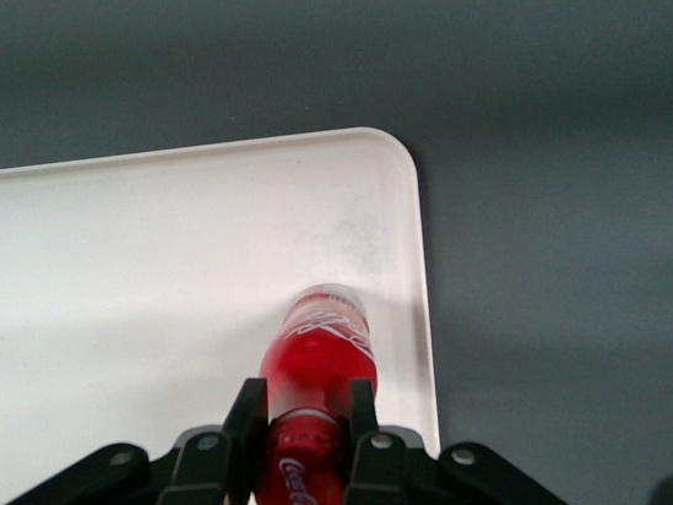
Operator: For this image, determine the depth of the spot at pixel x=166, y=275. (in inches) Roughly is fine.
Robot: About 13 in.
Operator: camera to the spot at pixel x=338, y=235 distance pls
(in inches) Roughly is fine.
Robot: Maybe 12 in.
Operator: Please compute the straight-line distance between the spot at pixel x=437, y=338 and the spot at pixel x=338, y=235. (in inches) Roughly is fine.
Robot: I get 4 in.
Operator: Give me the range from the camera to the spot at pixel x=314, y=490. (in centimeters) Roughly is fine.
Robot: 12 cm, roughly.
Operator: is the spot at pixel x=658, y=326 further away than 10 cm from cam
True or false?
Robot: True
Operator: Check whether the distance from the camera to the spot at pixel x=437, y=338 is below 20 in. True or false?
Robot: True
